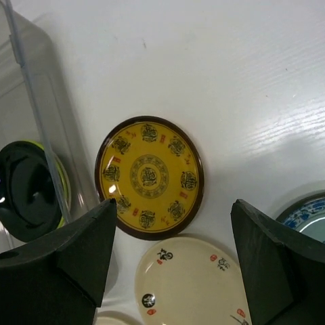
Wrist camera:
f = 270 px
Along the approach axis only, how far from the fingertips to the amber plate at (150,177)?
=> Approx. 126 millimetres.
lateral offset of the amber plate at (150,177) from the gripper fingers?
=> Estimate: 31 millimetres to the left.
